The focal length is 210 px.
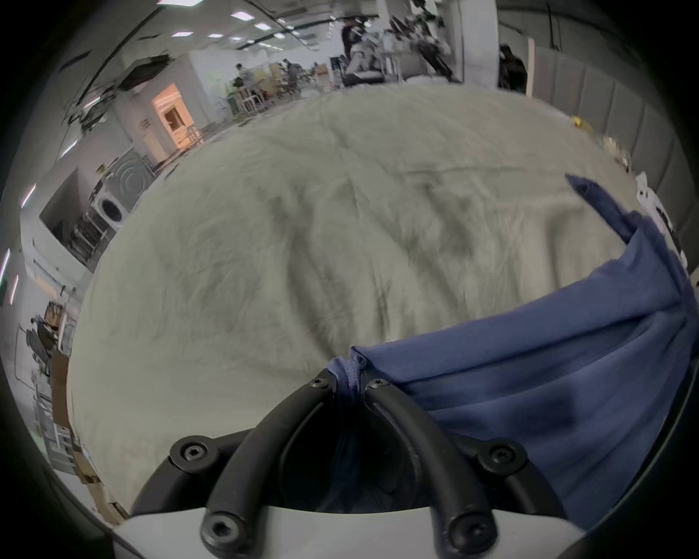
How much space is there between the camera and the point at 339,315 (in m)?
0.108

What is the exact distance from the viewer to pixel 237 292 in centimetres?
12.9

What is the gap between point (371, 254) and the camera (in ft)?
0.406

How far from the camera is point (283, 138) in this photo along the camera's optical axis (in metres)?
0.280

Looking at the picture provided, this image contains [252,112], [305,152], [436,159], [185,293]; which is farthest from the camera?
[252,112]

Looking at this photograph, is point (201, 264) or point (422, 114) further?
point (422, 114)

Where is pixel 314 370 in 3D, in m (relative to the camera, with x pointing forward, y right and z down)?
(0.095, -0.017, 0.044)

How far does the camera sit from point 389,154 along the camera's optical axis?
0.617 feet

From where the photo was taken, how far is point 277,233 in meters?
0.150

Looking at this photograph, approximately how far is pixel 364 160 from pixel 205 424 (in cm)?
25.4

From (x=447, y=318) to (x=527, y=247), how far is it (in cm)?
8.3

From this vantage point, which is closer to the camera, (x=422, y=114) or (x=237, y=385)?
(x=237, y=385)

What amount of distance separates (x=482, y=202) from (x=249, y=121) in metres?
0.747

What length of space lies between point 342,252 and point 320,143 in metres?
0.196

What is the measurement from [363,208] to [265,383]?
131mm

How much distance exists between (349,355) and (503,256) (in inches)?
4.35

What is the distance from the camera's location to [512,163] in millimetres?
160

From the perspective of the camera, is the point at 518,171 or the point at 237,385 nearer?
the point at 237,385

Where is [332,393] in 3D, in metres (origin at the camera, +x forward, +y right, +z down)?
(0.080, -0.007, 0.048)

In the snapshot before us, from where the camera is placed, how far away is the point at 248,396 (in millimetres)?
92

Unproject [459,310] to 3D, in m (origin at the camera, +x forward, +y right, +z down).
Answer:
(0.097, 0.056, 0.016)

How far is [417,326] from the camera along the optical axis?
0.097 m

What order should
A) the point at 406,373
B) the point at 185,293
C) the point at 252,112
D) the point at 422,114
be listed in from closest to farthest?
1. the point at 406,373
2. the point at 185,293
3. the point at 422,114
4. the point at 252,112
